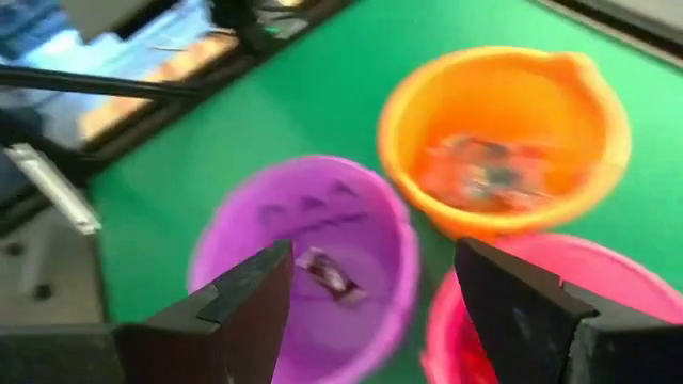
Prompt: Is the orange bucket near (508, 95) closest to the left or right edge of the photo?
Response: right

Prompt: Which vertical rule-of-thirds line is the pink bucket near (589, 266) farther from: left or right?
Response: left

